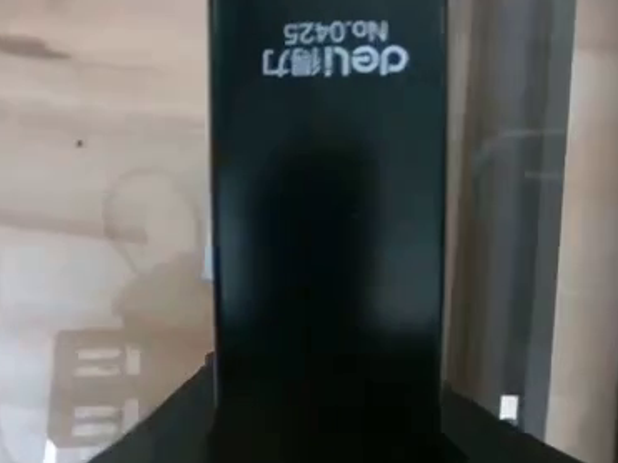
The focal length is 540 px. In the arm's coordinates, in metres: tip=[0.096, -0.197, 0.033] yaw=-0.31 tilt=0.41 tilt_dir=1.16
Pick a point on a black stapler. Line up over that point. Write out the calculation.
Black stapler: at (328, 230)
Spot straight below the gripper: (306, 373)
Error right in the image ≈ -0.002 m
Error up in the image ≈ 0.023 m
Image right, in the arm's axes = (cos(yaw), sin(yaw)) = (cos(-0.31), sin(-0.31)) = (0.952, -0.305)
Image up, in the arm's axes = (-sin(yaw), cos(yaw)) = (0.305, 0.952)
Move = error right × image right + error up × image up = -0.002 × (0.952, -0.305) + 0.023 × (0.305, 0.952) = (0.005, 0.023) m
New position = tip + move = (0.096, -0.197) + (0.005, 0.023) = (0.101, -0.174) m
Distance to move = √(0.005² + 0.023²) = 0.024 m
Lined up to begin with (within 0.02 m)? 0.024 ≥ 0.02, so no
